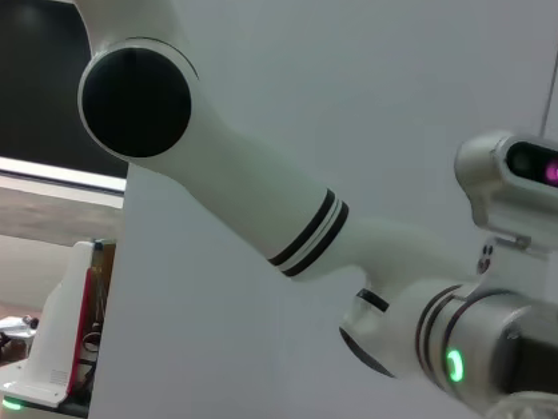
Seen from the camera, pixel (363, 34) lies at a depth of 70 cm.
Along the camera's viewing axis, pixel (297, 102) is 71 cm out.
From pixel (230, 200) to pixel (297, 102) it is 27 cm.
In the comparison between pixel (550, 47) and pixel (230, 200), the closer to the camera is pixel (230, 200).
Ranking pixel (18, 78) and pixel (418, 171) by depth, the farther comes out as pixel (18, 78).
